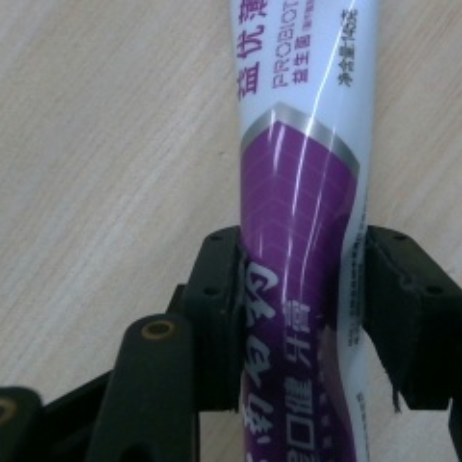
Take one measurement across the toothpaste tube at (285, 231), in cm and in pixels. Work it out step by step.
Real span ≈ 2.5 cm
Edges: (243, 231), (362, 231)
Apparent span = 362 - 243 = 119 px
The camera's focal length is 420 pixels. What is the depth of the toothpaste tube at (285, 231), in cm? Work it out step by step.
Depth = focal length · real span / apparent span = 420 · 2.5 / 119 = 8.8 cm
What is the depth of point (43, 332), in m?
0.116
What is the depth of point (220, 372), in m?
0.073
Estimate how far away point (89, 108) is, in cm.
11.7
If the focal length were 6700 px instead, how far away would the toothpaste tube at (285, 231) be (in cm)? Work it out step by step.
Depth = focal length · real span / apparent span = 6700 · 2.5 / 119 = 140.8 cm
